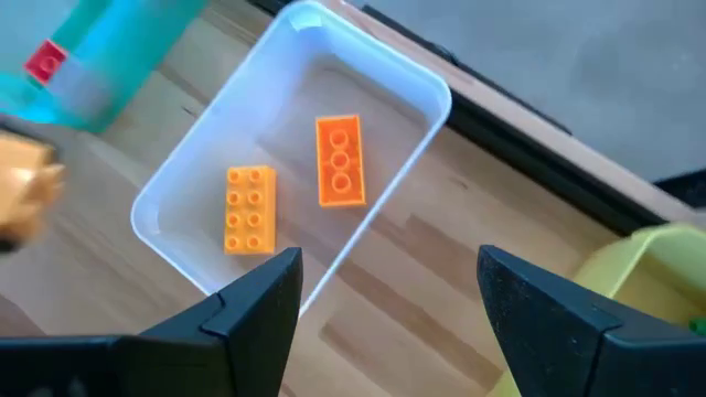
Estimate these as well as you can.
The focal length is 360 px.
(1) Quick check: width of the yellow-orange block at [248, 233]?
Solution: 1.4 inches.
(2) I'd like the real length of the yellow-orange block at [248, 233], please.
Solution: 2.4 inches.
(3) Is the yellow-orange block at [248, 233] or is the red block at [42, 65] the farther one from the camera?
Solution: The red block.
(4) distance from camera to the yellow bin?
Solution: 9.5 inches.
